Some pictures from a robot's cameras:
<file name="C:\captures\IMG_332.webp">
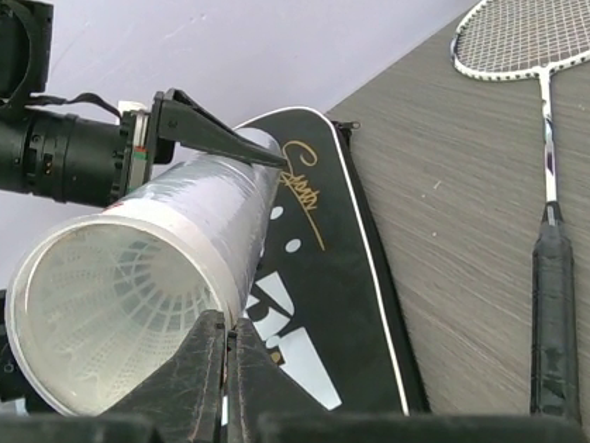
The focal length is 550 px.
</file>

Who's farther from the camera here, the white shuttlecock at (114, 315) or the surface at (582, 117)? the surface at (582, 117)
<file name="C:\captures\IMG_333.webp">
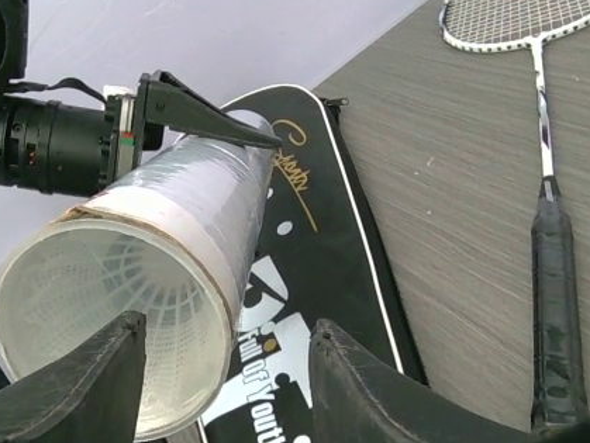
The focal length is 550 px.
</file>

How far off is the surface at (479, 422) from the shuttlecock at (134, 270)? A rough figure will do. about 130 mm
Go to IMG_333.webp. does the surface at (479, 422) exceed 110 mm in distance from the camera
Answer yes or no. no
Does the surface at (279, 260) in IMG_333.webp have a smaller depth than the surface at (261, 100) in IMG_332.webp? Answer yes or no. yes
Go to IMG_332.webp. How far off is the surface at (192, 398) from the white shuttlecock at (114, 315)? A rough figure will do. about 104 mm
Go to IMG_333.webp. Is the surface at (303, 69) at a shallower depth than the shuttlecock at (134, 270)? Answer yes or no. no
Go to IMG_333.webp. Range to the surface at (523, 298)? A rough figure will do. about 386 mm
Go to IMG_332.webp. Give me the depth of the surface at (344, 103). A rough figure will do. about 732 mm
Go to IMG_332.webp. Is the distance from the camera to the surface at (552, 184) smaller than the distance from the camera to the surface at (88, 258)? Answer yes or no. no
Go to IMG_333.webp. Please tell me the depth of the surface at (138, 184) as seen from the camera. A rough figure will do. about 180 mm
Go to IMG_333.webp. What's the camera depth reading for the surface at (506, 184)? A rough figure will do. about 467 mm
